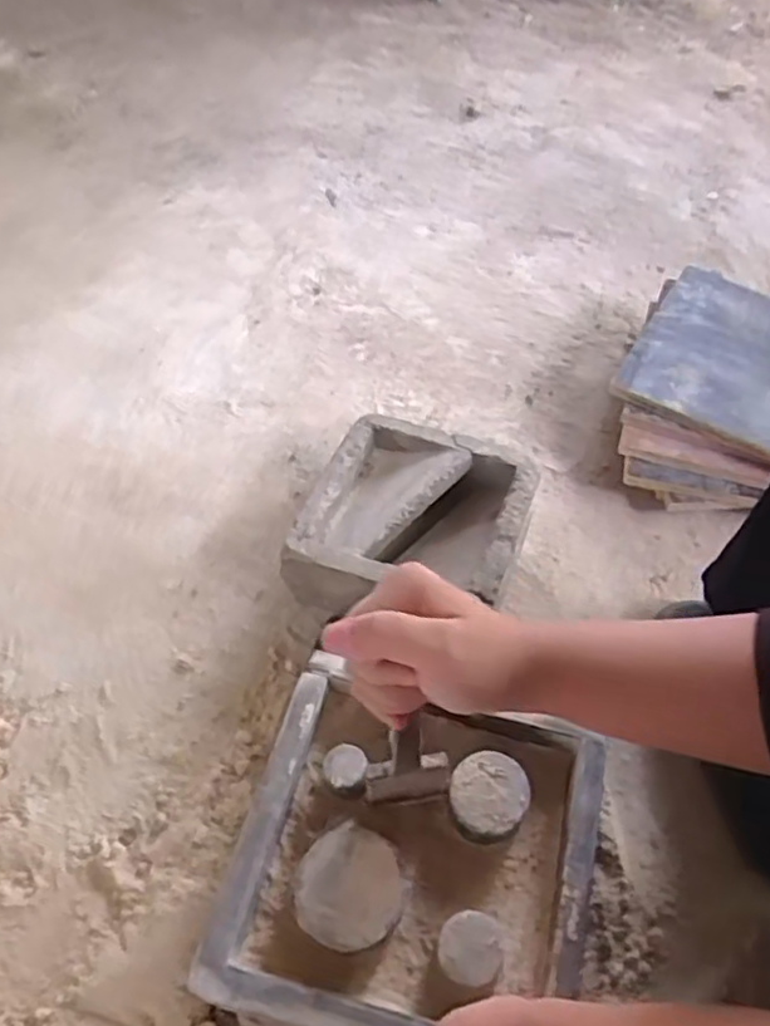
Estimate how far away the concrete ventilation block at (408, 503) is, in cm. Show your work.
Edges: (293, 521), (529, 521)
Real size ≈ 23.8 cm
Size in the image = 529 - 293 = 236 px
Focal length ≈ 760 px
Distance = focal length · real size / size in the image = 760 · 23.8 / 236 = 76.6 cm
